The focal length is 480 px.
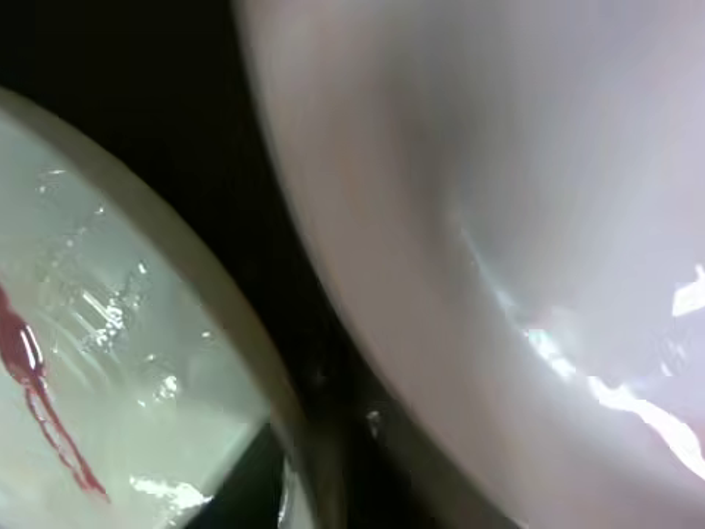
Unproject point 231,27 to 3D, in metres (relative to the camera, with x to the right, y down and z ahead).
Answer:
(-0.020, -0.040, 0.078)

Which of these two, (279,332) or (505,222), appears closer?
(505,222)

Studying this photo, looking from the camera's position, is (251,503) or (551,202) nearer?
(251,503)

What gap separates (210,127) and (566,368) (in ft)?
0.266

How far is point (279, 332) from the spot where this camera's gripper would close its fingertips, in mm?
24

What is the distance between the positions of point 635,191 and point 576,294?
2.2 cm

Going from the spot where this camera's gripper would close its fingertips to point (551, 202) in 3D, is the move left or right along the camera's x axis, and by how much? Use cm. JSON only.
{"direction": "right", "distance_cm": 4.1}

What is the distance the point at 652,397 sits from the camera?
0.091 m

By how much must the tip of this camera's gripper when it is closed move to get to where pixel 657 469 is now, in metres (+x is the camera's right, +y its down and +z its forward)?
(0.067, 0.005, 0.002)

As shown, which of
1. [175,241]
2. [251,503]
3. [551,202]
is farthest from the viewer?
[175,241]

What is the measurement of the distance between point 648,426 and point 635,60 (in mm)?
67

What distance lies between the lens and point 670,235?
7.6 cm

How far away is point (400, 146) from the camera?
8.6cm

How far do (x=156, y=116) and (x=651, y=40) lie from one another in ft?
0.261

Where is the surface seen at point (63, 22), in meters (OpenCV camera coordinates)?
(-0.054, -0.045, 0.084)

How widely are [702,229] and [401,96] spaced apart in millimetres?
50

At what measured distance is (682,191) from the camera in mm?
73

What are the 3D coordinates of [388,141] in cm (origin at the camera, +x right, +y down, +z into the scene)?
(0.6, -2.2, 8.6)

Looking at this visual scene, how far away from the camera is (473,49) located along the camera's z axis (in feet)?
0.233

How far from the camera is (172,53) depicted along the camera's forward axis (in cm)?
8.1

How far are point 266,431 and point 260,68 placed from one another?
63 millimetres

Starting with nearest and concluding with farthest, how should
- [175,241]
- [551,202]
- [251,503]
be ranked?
[251,503], [551,202], [175,241]

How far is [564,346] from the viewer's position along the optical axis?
3.67 inches

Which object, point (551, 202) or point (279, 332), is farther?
point (279, 332)

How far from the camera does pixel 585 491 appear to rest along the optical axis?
10.4cm

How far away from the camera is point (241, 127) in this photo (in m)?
0.084
